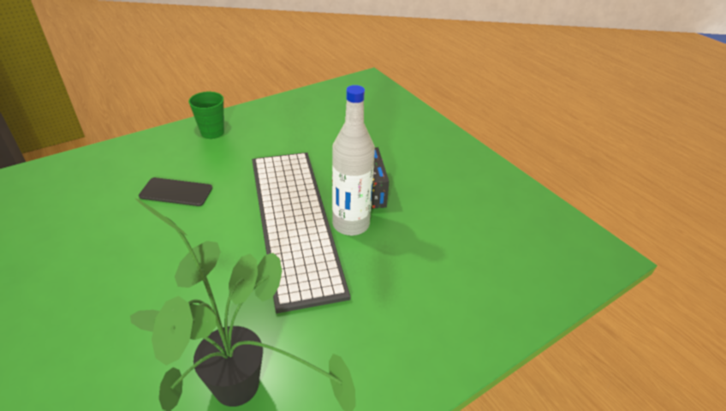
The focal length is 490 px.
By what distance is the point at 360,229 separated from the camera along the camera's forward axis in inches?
38.68

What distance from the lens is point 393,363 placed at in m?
0.777

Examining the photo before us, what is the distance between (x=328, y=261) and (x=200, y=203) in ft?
1.032

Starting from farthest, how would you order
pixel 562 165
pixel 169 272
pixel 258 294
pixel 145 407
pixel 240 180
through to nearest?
pixel 562 165
pixel 240 180
pixel 169 272
pixel 145 407
pixel 258 294

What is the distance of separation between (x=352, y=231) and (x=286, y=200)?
159 mm

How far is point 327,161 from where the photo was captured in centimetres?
116.4

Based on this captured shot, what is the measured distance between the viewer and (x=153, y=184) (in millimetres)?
1064

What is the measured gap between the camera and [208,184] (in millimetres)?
1071

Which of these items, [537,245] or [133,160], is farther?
[133,160]

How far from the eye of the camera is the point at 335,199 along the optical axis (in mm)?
946

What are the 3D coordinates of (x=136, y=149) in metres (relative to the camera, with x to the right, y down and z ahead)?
(-0.535, -0.133, 1.169)

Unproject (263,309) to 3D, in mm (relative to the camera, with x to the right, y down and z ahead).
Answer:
(-170, 177, 843)

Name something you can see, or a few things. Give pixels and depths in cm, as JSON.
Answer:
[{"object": "bottle", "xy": [353, 169], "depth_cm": 87.5}, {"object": "phone", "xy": [175, 192], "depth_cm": 104.8}, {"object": "keyboard", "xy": [298, 233], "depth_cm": 96.3}, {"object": "cup", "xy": [210, 116], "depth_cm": 116.2}]

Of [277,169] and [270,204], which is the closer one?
[270,204]

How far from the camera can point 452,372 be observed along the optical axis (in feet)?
2.523

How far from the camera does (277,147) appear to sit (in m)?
1.197

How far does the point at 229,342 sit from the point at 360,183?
0.367 meters

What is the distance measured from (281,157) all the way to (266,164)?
44 millimetres
